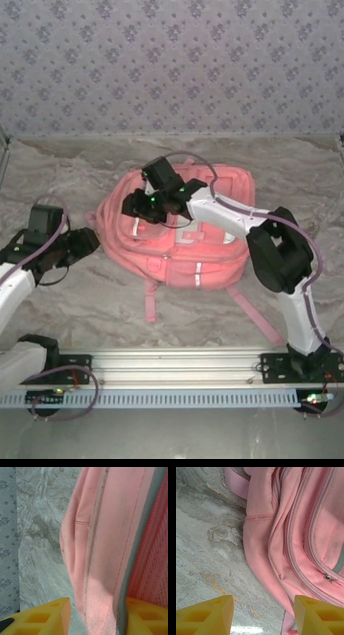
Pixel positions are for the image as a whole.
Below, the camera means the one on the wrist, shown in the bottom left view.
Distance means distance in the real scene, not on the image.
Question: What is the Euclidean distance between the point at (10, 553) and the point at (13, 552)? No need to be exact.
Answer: 0.01 meters

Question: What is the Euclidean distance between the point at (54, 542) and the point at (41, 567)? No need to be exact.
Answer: 0.10 meters

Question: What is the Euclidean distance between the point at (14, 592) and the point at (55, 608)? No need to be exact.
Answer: 0.56 meters

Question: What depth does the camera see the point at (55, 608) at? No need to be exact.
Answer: 0.08 meters

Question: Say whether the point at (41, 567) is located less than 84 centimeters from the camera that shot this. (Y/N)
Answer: Y

